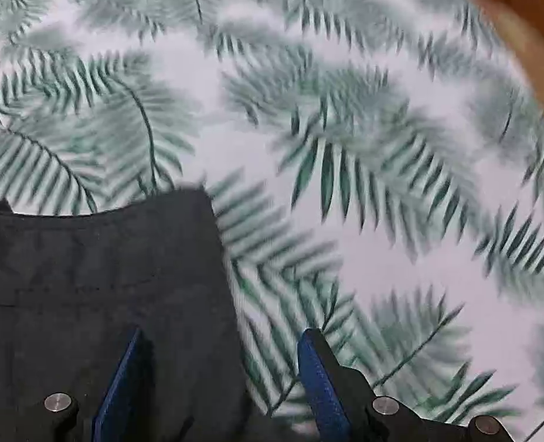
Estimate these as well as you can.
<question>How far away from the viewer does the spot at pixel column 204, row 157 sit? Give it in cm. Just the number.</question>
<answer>20.7</answer>
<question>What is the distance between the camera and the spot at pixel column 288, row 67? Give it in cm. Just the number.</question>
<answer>26.8</answer>
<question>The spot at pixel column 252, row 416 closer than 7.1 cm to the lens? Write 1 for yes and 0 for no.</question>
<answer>0</answer>
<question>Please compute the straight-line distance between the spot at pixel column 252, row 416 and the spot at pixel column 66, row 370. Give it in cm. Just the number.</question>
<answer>8.4</answer>
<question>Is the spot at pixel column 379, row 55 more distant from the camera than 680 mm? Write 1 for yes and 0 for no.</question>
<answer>0</answer>
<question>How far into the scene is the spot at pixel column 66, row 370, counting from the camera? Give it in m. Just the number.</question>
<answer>0.128</answer>
